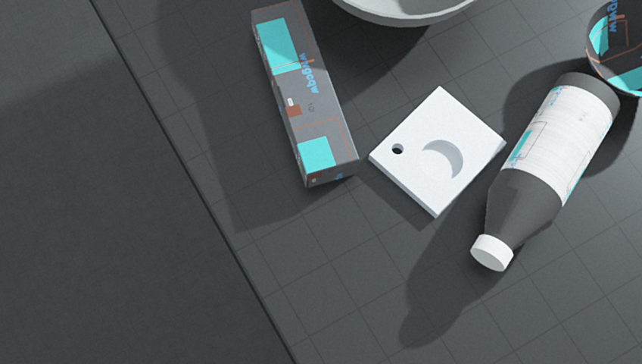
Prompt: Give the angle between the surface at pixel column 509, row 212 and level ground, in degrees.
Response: 28°

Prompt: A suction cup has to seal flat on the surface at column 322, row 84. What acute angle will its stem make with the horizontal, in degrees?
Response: 90°

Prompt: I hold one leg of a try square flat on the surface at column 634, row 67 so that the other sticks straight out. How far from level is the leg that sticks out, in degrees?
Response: 90°

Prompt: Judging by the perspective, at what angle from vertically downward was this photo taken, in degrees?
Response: 21°

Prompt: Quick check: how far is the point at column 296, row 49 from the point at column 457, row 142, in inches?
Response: 6.2 in

